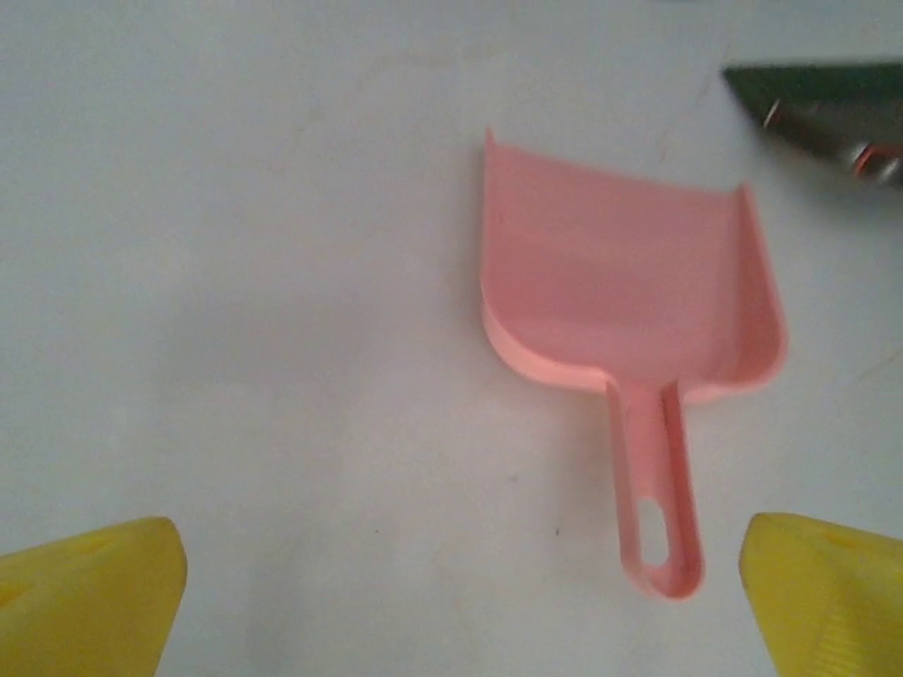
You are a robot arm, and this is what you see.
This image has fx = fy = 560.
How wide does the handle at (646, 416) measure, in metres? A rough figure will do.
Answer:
The handle at (646, 416) is roughly 0.03 metres across.
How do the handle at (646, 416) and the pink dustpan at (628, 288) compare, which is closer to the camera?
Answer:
Of the handle at (646, 416) and the pink dustpan at (628, 288), the shallower in depth is the handle.
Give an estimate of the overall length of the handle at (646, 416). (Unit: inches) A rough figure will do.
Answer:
The maximum extent of the handle at (646, 416) is roughly 3 inches.
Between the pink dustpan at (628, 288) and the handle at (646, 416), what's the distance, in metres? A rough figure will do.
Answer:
The distance separating the pink dustpan at (628, 288) and the handle at (646, 416) is roughly 0.07 metres.
